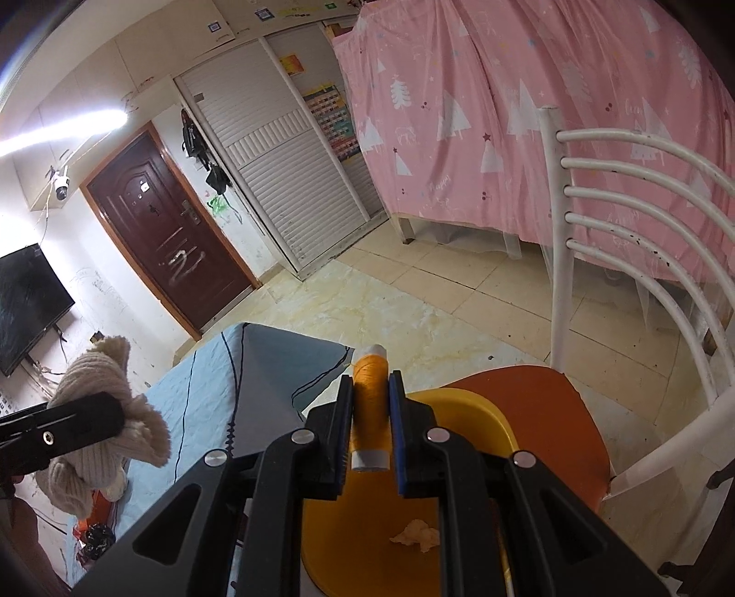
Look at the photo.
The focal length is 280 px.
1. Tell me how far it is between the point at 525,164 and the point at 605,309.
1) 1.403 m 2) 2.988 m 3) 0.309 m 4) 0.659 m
4
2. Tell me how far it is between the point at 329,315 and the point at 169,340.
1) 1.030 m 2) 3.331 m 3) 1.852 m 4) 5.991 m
3
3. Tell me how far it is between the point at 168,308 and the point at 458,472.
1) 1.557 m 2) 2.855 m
2
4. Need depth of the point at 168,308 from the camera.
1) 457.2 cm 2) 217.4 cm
2
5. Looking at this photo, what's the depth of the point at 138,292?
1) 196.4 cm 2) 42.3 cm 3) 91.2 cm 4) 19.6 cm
1
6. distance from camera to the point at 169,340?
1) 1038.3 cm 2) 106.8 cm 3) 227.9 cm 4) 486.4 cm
3
